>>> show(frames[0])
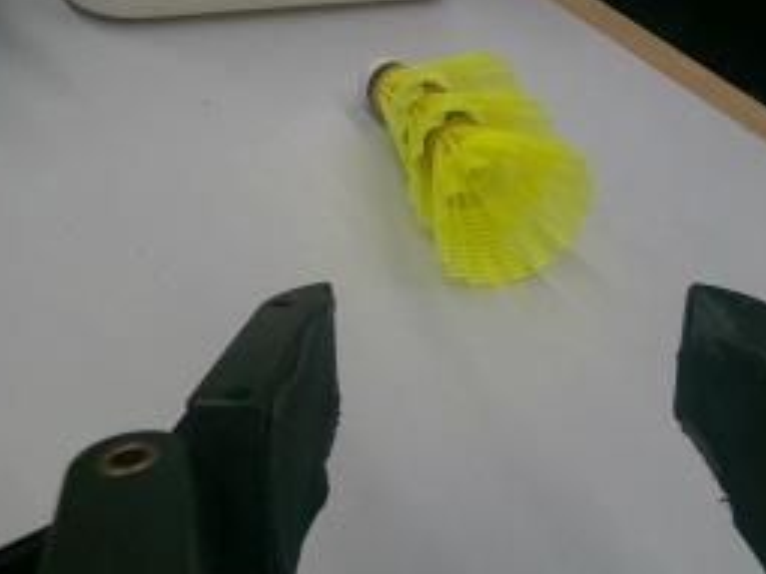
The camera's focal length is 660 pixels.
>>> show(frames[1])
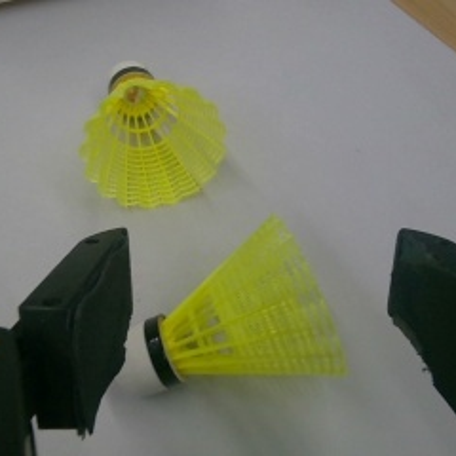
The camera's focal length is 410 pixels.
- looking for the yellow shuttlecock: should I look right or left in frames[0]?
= right
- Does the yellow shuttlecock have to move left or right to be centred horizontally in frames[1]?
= right
